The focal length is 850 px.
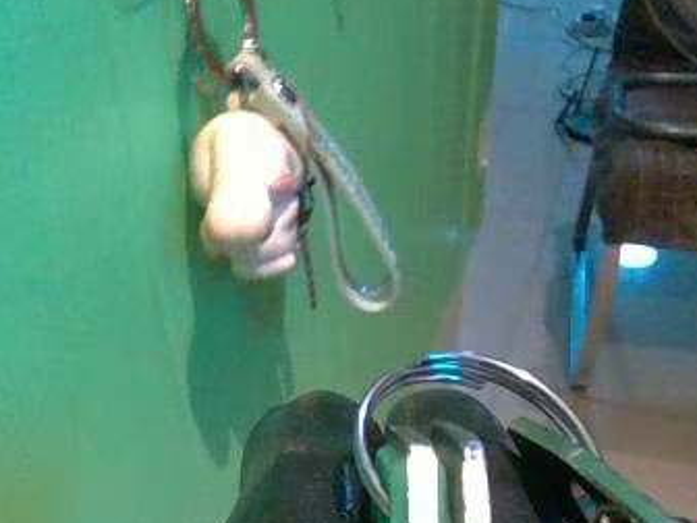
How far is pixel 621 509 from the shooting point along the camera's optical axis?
0.221ft

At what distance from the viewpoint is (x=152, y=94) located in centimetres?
31.5

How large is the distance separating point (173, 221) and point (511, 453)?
273 millimetres

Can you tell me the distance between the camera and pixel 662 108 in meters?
0.961

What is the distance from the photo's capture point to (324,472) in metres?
0.072

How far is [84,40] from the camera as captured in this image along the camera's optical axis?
277 millimetres

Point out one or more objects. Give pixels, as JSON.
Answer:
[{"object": "ring", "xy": [471, 399]}]

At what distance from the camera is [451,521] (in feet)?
0.213

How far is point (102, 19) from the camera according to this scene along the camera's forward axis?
0.936 ft

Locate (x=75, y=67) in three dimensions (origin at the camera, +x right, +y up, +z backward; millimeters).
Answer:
(-88, 62, -275)

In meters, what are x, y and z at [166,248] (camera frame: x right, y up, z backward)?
(-0.072, 0.005, -0.334)

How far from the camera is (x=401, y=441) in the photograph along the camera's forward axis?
0.238 ft
